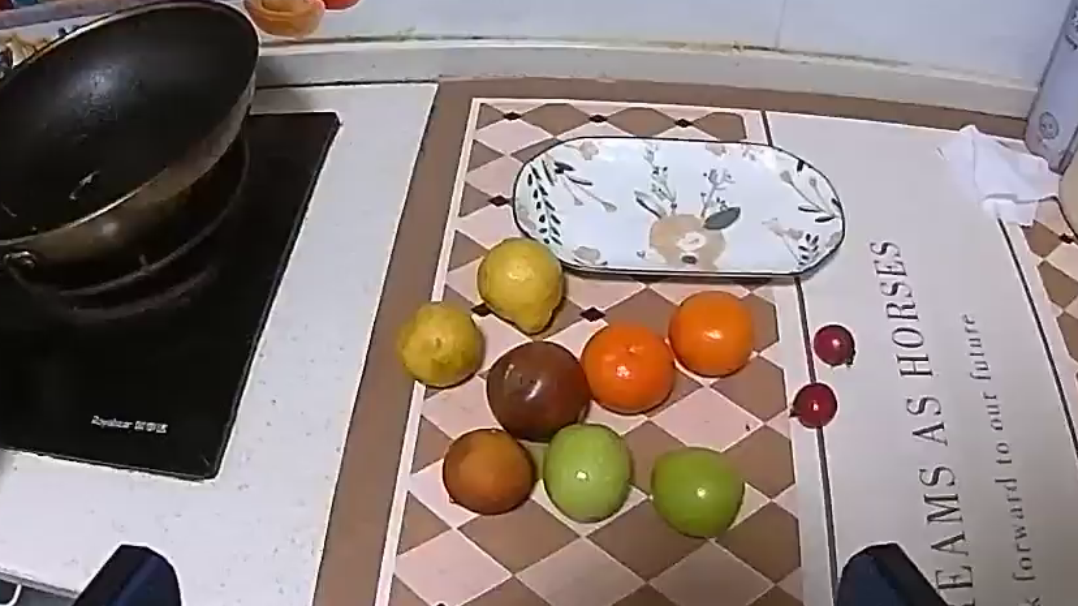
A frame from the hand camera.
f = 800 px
The orange at pixel column 628, row 362 vs the plate at pixel column 613, row 203: which one is larger in actual size?
The plate.
In the wrist camera image, which vertical direction is the orange at pixel column 628, row 362 from the plate at pixel column 613, row 203? Reply with down or up.
Down.
